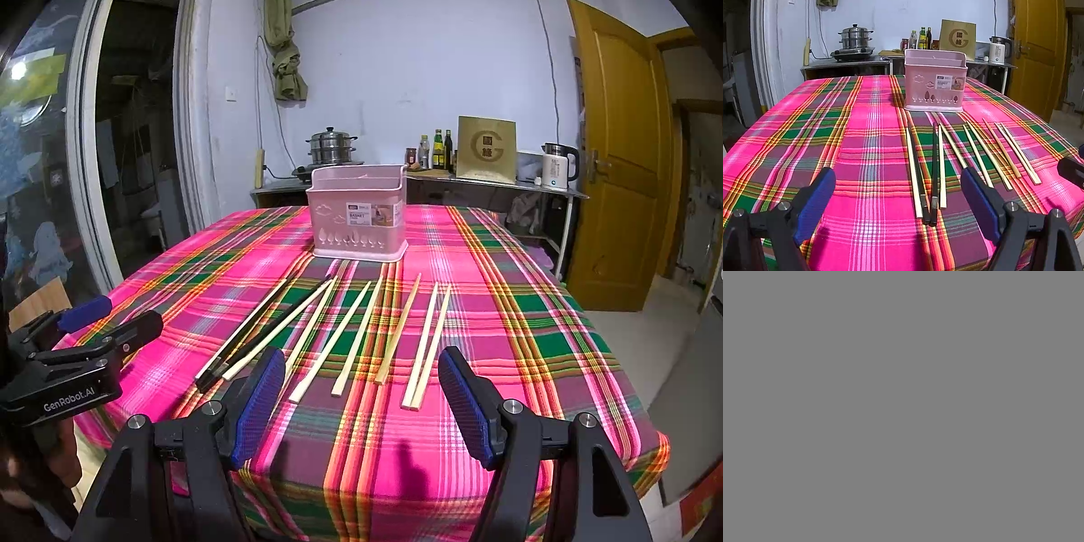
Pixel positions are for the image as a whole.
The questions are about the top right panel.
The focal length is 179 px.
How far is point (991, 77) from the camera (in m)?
1.634
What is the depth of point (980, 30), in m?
1.543
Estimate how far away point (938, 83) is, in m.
0.391
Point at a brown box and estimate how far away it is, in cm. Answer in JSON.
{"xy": [957, 39], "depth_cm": 121.0}
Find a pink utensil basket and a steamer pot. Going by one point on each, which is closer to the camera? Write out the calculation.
Pink utensil basket: pixel (934, 81), depth ≈ 39.0 cm
Steamer pot: pixel (856, 35), depth ≈ 133.0 cm
Depths: 39.0 < 133.0
Closer: pink utensil basket
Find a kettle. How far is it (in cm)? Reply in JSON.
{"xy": [999, 51], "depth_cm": 121.6}
